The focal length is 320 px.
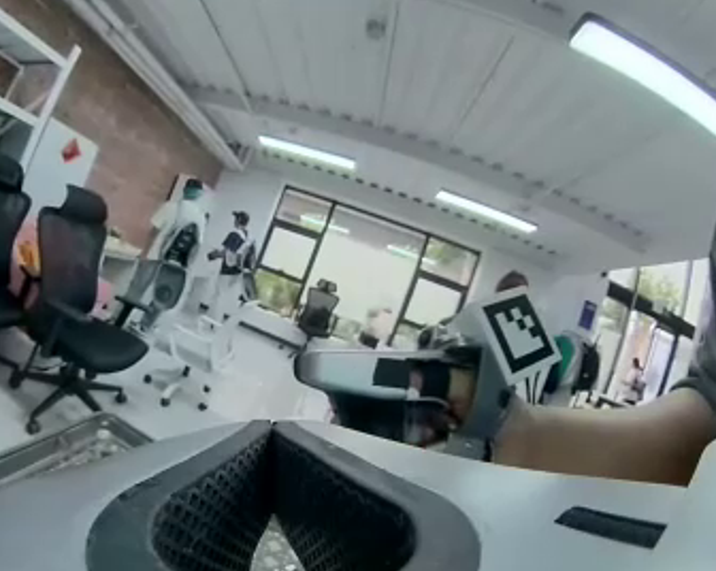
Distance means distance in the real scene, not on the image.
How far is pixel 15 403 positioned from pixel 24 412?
0.247 ft

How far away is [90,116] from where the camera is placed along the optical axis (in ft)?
6.683

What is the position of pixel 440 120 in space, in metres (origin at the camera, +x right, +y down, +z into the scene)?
(0.814, -1.496, 2.852)

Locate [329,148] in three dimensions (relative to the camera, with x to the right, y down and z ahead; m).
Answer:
(-0.336, -1.895, 4.247)

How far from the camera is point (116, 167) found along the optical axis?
260.0cm

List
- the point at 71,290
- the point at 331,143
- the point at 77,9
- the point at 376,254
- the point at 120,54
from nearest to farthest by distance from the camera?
the point at 71,290, the point at 77,9, the point at 120,54, the point at 331,143, the point at 376,254

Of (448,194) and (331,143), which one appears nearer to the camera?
(448,194)

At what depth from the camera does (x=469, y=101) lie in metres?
2.461

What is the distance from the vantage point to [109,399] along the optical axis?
1470 millimetres

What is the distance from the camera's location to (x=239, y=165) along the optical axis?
4637mm

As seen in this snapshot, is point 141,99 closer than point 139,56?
No

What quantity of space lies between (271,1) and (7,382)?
298.7 cm

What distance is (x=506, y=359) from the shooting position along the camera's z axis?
228 mm

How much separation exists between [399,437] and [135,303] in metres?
1.790

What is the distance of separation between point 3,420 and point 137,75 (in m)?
3.353

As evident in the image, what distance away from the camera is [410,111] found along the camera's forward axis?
284.3 cm

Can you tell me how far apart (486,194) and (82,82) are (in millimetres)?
4701

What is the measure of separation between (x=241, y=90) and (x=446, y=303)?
4388mm

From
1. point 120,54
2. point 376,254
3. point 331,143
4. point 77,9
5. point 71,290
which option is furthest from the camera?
point 376,254

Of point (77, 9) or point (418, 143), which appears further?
point (418, 143)

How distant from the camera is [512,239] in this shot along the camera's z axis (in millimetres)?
5441

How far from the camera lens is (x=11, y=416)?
880 millimetres

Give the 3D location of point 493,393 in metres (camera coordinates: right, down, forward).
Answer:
(0.092, 0.071, 0.217)
